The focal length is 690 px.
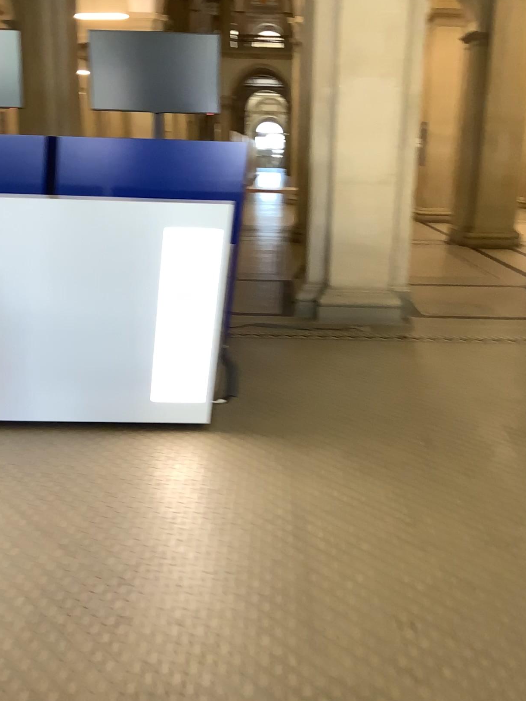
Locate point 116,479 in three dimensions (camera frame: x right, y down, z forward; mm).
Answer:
(-638, 561, 3037)

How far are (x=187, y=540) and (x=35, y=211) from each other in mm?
1702

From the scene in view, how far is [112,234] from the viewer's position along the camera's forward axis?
10.7ft

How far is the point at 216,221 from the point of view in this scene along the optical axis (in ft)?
10.7

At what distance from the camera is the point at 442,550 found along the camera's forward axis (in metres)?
2.53

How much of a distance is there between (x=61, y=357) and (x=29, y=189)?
176cm

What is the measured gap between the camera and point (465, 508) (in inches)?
111

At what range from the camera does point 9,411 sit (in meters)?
3.56

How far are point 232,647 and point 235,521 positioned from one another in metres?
0.70

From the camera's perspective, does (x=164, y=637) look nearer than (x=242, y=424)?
Yes

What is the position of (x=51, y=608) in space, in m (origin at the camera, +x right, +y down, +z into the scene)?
(-0.66, 0.81, 2.21)

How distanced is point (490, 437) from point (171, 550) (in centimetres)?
184

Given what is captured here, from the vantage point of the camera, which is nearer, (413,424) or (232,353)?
(413,424)

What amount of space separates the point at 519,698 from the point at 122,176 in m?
3.94

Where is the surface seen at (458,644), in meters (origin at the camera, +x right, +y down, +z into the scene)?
(0.58, 0.87, 2.06)

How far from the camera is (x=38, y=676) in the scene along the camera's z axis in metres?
1.93

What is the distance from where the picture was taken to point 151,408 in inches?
140

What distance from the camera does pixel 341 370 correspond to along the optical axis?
4.53 metres

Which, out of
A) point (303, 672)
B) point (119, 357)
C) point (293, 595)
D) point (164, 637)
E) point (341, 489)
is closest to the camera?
point (303, 672)

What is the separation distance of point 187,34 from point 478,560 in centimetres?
407

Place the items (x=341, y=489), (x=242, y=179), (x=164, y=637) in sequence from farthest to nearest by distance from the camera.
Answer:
(x=242, y=179), (x=341, y=489), (x=164, y=637)

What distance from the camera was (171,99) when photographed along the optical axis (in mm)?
4807

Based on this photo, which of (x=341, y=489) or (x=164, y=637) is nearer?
(x=164, y=637)
